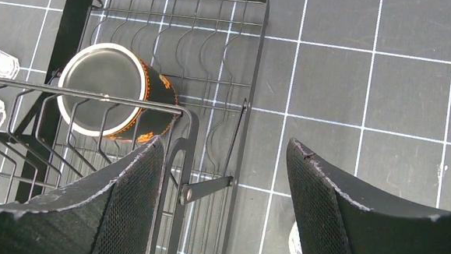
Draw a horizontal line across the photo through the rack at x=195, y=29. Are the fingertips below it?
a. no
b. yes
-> b
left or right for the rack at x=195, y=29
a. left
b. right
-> a
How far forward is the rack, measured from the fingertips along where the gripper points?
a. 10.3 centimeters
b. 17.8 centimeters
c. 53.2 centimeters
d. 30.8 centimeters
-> d
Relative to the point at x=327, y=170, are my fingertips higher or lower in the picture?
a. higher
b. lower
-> a
